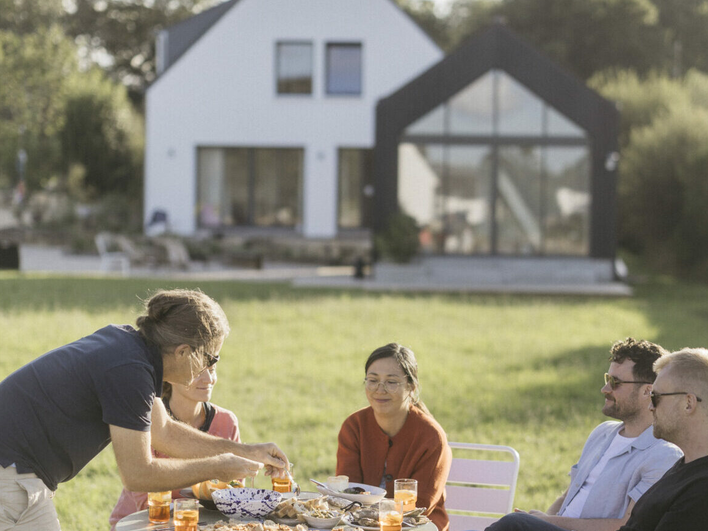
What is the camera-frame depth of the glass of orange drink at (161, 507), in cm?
342.6
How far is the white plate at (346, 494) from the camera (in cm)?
369.1
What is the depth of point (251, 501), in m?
3.486
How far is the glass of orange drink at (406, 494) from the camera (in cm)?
352.0
